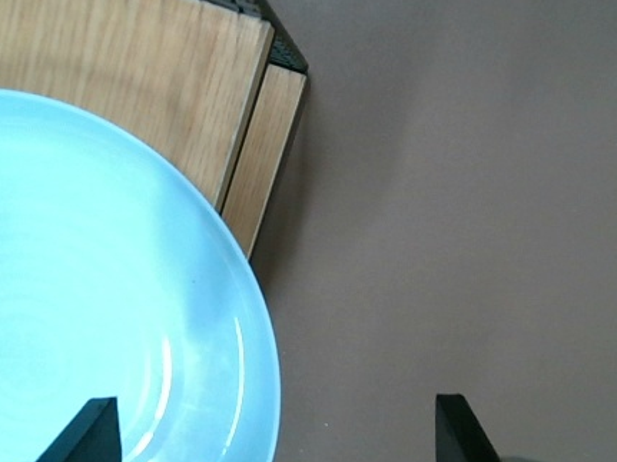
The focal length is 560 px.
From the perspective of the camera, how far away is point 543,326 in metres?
0.342

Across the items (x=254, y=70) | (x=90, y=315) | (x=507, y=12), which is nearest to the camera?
(x=254, y=70)

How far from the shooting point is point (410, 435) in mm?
362

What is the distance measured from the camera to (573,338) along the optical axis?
342 mm

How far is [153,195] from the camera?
173 millimetres

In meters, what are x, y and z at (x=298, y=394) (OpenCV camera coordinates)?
(-0.006, 0.105, 0.362)

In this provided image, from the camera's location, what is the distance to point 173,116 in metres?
0.175

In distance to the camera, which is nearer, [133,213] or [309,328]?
[133,213]

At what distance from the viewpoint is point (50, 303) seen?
7.53 inches

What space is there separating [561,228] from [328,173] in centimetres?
14.4

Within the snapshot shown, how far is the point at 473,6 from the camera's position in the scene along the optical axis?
311 millimetres

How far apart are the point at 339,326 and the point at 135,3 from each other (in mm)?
236

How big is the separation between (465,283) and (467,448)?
0.752ft

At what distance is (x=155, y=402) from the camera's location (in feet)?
0.640

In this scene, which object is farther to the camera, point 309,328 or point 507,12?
point 309,328

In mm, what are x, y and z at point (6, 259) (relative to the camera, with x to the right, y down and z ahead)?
(-102, 10, 189)

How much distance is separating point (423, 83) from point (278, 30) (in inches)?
6.32

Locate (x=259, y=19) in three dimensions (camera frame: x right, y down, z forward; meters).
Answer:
(-0.015, -0.066, 0.169)

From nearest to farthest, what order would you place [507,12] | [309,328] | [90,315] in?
[90,315]
[507,12]
[309,328]

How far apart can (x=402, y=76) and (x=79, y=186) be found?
0.207 m

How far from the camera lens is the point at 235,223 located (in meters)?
0.314

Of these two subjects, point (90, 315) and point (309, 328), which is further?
point (309, 328)

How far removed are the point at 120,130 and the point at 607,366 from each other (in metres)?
0.323
